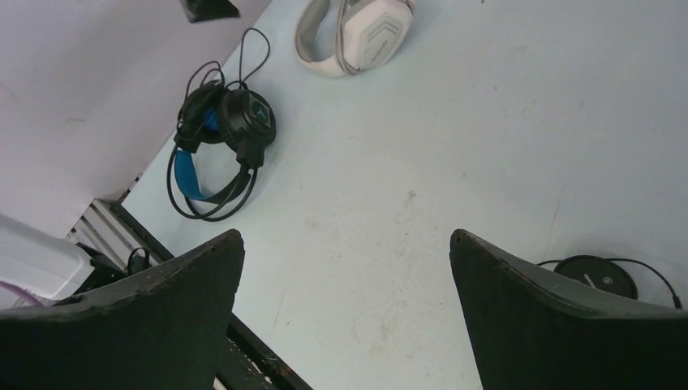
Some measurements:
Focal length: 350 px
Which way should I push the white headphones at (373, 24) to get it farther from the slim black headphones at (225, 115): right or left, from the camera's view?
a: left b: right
b
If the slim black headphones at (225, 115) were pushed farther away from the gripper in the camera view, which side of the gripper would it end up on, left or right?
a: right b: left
b
